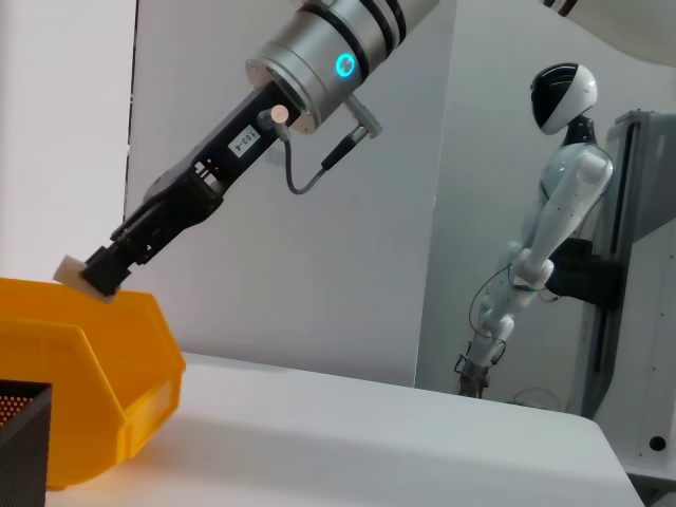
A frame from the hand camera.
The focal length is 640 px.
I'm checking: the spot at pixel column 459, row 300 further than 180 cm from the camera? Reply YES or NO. YES
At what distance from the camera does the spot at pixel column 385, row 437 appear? Roughly 61 cm
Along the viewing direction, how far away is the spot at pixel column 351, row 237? Roughly 83 cm
